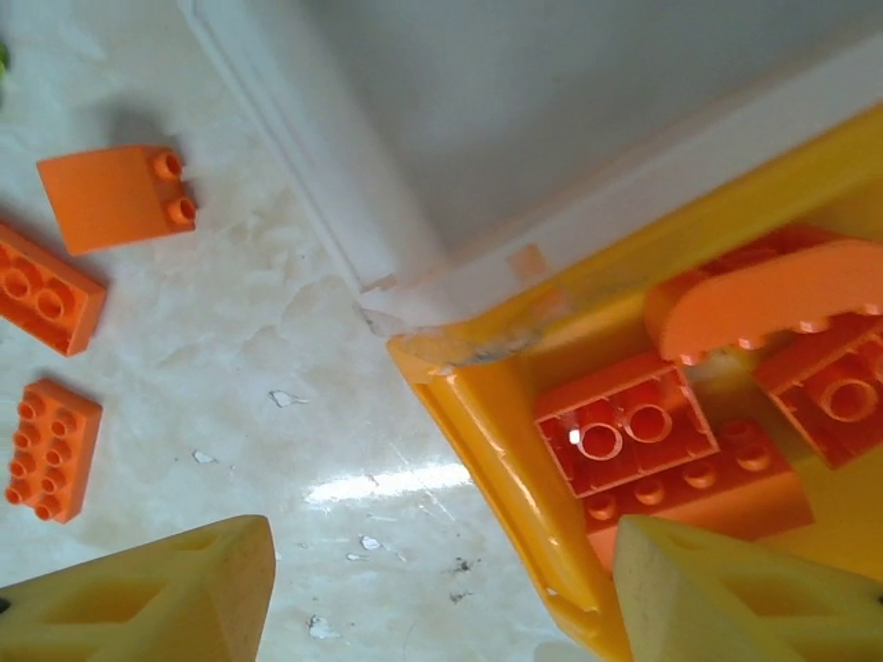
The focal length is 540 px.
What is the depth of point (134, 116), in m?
0.198
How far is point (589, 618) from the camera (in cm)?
16.9
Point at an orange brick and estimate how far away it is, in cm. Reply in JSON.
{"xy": [115, 196], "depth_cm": 18.1}
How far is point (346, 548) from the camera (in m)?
0.235
